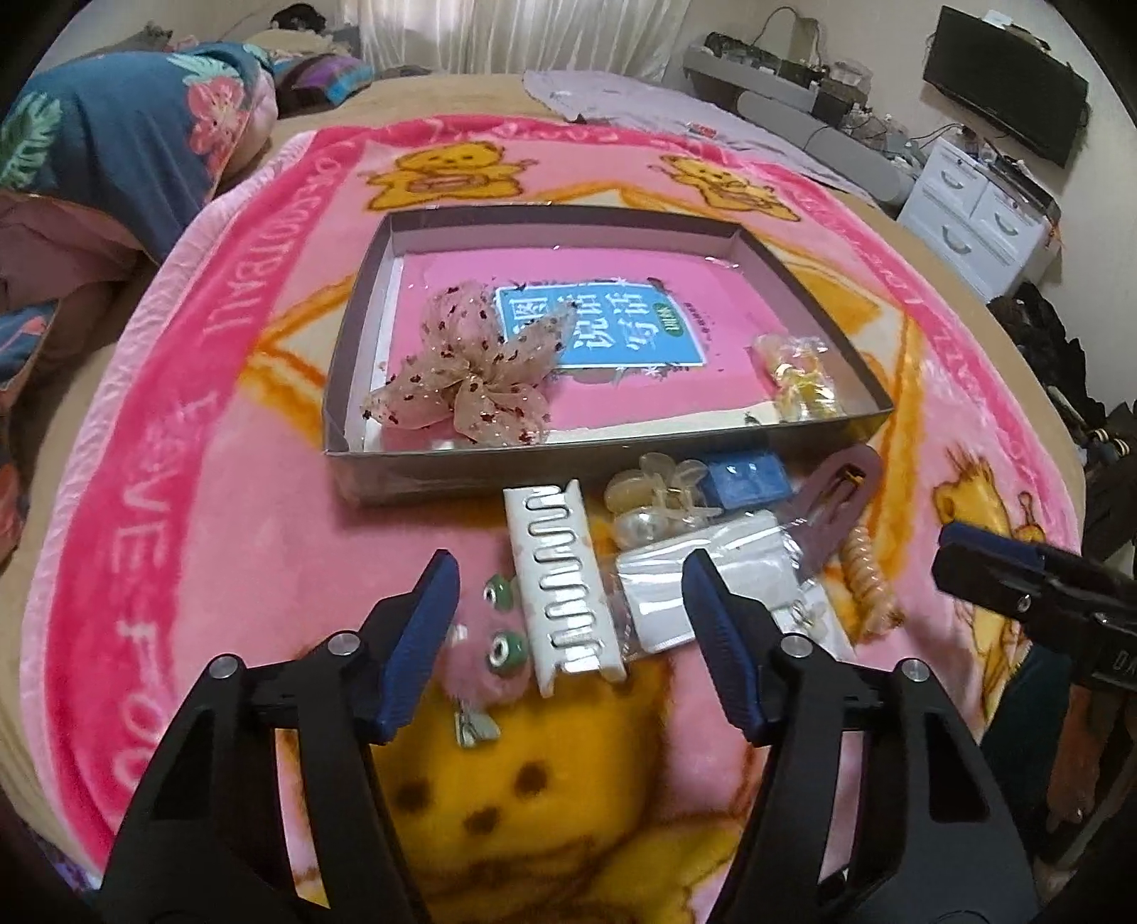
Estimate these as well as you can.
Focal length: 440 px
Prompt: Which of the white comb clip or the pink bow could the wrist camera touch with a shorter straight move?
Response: The white comb clip

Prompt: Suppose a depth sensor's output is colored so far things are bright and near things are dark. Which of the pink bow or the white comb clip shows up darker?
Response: The white comb clip

